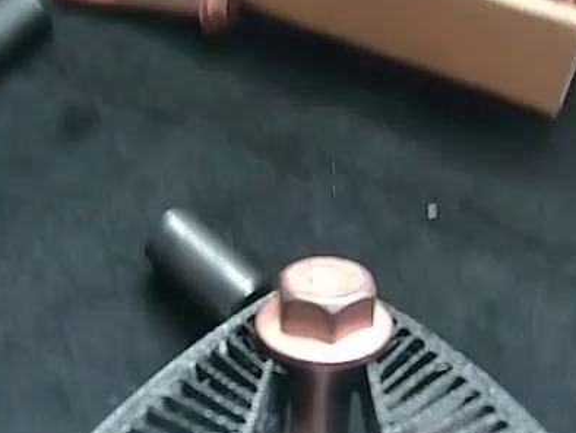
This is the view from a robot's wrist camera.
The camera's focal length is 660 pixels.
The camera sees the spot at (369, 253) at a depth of 7.9 in.
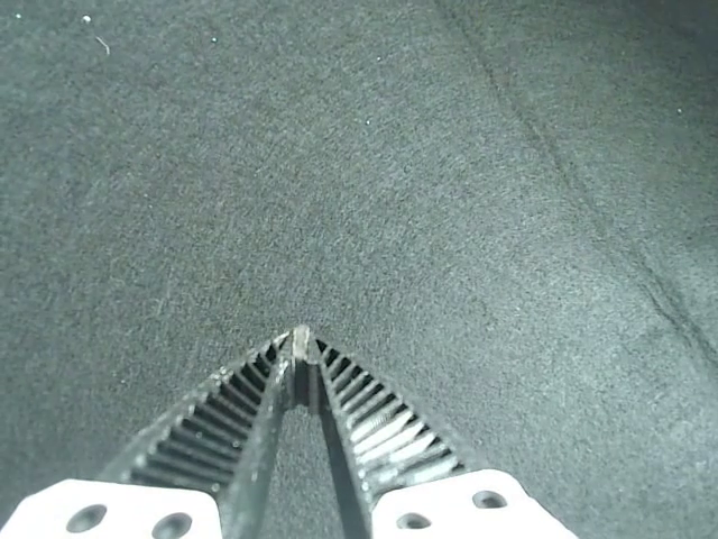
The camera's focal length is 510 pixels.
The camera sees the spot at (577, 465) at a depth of 6.9 in.
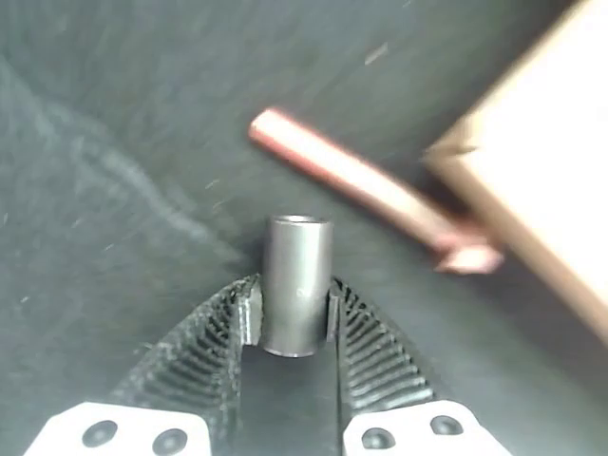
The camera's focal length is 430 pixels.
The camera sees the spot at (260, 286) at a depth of 4.8 in.
